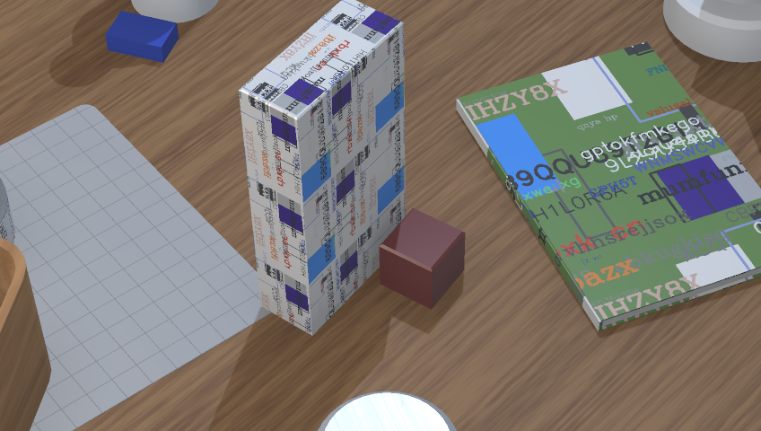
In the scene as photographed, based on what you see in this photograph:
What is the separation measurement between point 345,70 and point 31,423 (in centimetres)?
25.6

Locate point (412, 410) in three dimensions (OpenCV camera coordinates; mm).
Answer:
(14, 88, 797)

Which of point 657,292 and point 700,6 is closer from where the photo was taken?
point 657,292

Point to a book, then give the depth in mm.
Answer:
(622,182), 1047 mm

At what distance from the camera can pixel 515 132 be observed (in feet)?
3.535

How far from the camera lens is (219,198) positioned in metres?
1.057

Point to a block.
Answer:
(142, 36)

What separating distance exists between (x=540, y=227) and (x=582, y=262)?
0.036 m

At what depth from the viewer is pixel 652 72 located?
1112 mm

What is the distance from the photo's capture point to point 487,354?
974mm

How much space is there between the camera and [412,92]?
1.117 m

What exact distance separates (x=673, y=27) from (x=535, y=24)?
89mm

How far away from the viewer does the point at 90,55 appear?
1.146 m

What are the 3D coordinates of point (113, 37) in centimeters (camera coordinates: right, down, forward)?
(-17.1, -11.4, 113.8)

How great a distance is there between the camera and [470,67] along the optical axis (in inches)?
44.56

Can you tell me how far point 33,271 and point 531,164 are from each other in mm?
299

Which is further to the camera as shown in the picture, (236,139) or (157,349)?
(236,139)

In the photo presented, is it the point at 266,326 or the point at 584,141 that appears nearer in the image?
the point at 266,326

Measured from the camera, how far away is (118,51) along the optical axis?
3.761ft
